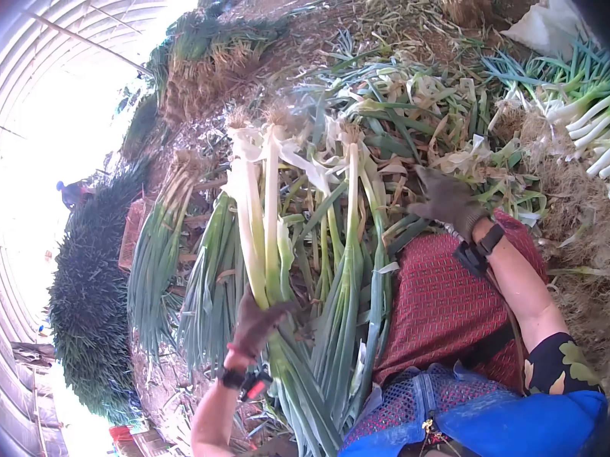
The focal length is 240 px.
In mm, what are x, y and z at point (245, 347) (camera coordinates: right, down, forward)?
(-95, 189, 331)

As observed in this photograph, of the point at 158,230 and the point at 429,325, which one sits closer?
the point at 429,325

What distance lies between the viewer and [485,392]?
164 millimetres

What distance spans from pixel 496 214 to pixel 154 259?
1.256 metres

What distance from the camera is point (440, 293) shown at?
0.380m

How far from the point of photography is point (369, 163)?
656 millimetres

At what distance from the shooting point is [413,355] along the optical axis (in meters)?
0.362

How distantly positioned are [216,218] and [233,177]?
287mm

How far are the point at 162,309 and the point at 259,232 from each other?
86.6 centimetres

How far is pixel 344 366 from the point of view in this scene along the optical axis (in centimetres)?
46.7

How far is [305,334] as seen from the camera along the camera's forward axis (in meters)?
0.596

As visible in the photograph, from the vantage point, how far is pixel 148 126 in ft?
8.414

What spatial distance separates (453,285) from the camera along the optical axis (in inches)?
14.46

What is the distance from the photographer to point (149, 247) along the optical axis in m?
0.936

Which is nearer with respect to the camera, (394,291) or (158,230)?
(394,291)

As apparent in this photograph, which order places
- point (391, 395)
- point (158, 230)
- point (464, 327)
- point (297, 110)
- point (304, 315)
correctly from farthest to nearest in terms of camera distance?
1. point (297, 110)
2. point (158, 230)
3. point (304, 315)
4. point (464, 327)
5. point (391, 395)

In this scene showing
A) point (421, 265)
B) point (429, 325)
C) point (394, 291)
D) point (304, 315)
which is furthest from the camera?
point (304, 315)

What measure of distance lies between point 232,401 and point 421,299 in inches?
15.32

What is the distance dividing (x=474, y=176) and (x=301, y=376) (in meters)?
0.719

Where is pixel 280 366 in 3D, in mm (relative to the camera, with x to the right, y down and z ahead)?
(-43, 245, 366)

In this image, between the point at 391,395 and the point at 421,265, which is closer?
the point at 391,395

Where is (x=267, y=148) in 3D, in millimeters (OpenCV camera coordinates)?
(-68, -149, 414)

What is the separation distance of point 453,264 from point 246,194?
1.391ft
